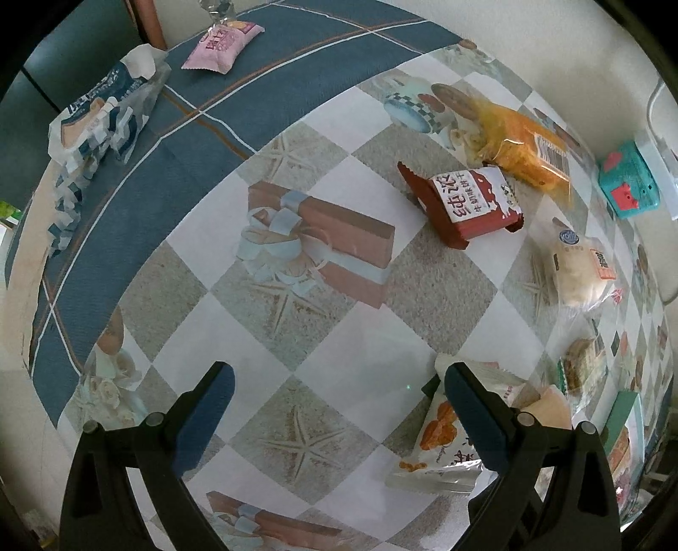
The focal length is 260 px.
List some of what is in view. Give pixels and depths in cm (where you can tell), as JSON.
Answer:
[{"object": "pink sachet", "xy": [225, 40]}, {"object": "tablecloth", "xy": [359, 339], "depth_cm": 14.1}, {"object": "white pouch", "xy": [441, 449], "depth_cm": 11.8}, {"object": "red pack", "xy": [466, 203], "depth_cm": 13.0}]

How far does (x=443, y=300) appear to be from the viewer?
0.148m

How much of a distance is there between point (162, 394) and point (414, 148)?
0.778 ft

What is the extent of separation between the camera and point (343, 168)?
155 millimetres

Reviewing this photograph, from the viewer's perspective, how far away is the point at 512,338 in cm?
14.8

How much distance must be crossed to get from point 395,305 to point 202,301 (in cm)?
11.1

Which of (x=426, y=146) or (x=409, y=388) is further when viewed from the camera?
(x=426, y=146)

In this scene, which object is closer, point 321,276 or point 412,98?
point 321,276

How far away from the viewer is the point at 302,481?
0.126 metres

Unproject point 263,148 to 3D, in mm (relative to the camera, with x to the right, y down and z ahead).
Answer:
(-50, -97, 153)

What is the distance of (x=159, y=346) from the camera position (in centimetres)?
13.0

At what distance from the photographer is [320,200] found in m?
0.150

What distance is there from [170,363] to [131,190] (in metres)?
0.134

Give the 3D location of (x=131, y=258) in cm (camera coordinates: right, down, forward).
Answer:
(-14.0, -2.3, 13.5)

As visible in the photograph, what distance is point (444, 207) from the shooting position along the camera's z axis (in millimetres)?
129

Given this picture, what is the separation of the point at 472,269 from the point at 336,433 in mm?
131

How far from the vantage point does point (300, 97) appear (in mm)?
162
